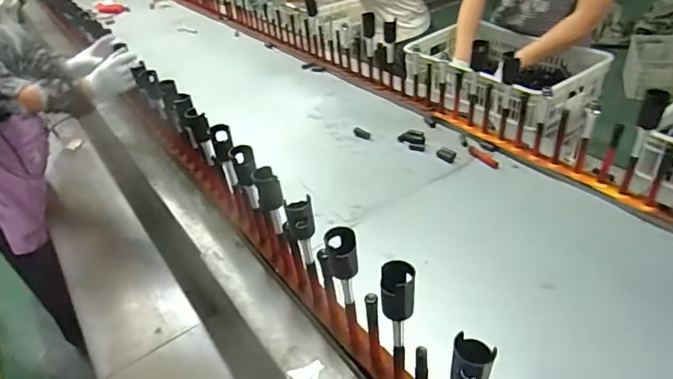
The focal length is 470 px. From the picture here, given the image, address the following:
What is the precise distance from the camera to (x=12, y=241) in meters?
1.47

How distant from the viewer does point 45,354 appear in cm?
211.6

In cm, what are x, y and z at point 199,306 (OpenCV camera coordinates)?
(-34.1, 29.1, 116.4)

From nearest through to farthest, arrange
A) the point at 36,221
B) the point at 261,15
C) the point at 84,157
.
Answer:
1. the point at 36,221
2. the point at 84,157
3. the point at 261,15

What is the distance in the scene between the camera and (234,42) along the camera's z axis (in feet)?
7.84

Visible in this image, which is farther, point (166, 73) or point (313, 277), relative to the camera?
point (166, 73)

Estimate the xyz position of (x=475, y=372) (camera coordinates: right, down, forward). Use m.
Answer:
(0.147, 0.194, 0.495)

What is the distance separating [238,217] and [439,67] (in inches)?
30.57

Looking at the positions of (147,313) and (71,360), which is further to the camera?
(71,360)

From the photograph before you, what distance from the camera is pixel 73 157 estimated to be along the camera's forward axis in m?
2.01

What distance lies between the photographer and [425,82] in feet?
4.93

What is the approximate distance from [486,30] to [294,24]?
31.60 inches

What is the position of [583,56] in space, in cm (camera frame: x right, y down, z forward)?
(85.9, -46.4, 162.7)

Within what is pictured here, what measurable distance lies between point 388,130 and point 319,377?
0.88m

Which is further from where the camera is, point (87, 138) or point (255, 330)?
point (87, 138)

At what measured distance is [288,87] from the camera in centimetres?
187.6

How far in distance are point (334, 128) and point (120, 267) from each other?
759mm

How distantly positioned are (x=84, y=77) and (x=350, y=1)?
1.35 m

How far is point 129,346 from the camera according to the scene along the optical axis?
1.09 m

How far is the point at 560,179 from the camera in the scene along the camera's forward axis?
3.940 feet

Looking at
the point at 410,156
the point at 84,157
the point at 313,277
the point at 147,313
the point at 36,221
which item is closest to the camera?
the point at 313,277

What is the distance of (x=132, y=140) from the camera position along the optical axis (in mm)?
1517

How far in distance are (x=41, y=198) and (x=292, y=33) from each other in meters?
1.18
